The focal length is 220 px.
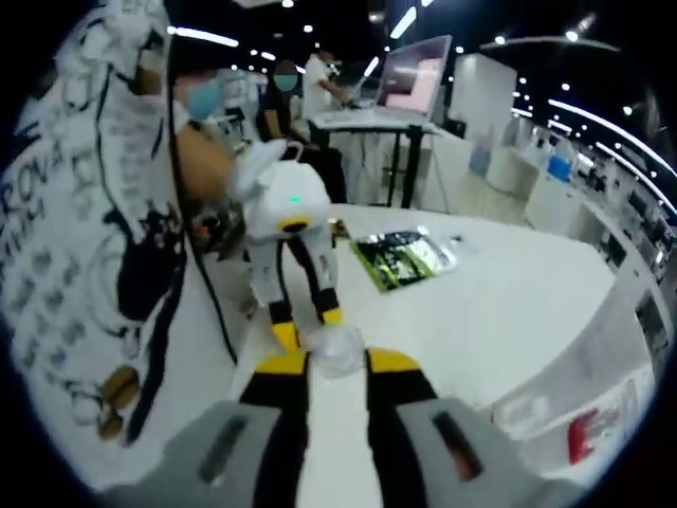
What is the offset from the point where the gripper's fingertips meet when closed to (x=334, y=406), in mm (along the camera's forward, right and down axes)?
(46, -15, 91)

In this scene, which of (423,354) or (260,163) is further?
(423,354)

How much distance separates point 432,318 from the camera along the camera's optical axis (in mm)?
256

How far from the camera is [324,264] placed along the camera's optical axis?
0.22m

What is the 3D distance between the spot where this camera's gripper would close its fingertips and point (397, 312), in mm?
150

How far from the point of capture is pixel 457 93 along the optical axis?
267.0 cm

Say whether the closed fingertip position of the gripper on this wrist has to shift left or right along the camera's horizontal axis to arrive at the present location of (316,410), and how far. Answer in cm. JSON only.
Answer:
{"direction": "left", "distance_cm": 3.2}

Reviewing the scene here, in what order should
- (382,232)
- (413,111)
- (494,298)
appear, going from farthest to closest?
1. (413,111)
2. (382,232)
3. (494,298)

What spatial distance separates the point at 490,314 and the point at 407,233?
0.21 metres

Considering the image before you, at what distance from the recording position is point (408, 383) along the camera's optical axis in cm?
7.0

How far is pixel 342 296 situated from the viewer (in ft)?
0.92

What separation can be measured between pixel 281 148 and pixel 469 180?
3.47 metres

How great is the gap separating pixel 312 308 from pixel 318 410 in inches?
4.92

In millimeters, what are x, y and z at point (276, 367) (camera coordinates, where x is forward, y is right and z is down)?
(86, -28, 51)

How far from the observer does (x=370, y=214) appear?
1.462 feet

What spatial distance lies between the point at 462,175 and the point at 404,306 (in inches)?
75.96

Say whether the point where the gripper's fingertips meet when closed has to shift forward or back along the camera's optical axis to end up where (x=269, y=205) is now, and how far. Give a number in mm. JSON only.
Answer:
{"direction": "forward", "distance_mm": 22}

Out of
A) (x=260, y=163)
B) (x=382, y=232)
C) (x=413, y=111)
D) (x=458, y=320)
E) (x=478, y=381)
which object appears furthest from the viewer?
(x=413, y=111)

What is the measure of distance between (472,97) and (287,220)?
4.18 metres

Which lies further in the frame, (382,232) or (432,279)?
(382,232)

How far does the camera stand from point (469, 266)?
0.33 m

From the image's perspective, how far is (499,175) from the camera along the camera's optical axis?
2470 millimetres

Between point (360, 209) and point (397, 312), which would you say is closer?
point (397, 312)

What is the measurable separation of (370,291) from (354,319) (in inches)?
1.96

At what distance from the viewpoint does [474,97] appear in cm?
251.1

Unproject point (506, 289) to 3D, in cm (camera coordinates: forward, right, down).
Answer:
(29.1, 28.0, 6.2)

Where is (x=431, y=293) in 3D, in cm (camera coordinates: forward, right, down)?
(28.8, 12.8, 5.7)
